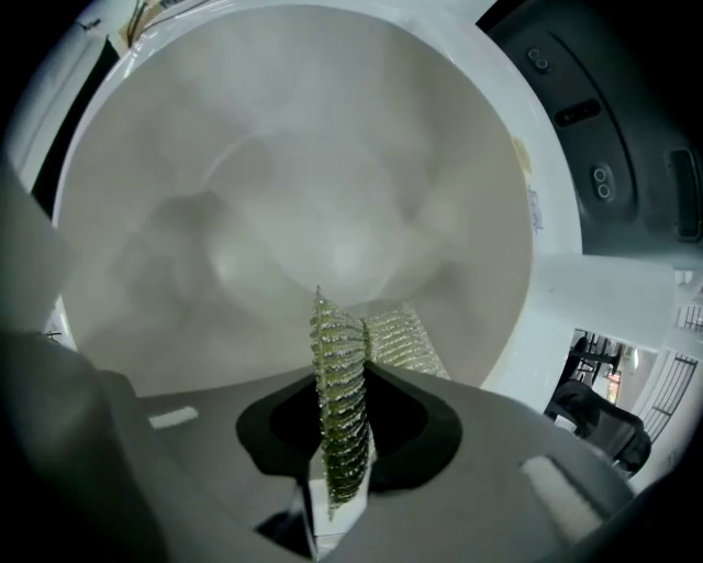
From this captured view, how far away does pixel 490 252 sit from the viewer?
0.101 m

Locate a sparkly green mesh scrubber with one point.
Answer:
(338,396)

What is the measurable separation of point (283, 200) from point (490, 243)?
17.0 centimetres

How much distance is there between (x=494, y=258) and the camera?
0.098 m

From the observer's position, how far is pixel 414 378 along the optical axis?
7.6 cm

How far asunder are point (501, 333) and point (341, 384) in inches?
4.32

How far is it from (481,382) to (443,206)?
0.136m

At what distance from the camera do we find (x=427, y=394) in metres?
0.061

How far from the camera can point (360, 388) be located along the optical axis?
0.085m

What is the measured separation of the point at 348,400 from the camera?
78 mm

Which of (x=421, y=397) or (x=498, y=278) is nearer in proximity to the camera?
(x=421, y=397)

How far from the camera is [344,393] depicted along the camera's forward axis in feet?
0.258

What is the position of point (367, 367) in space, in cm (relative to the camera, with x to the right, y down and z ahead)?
(1.0, 5.1, 9.0)

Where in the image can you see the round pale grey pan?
(274,186)

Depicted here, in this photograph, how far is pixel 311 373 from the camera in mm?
83

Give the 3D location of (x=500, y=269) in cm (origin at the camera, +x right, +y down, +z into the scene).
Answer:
(10.8, -0.8, 9.6)
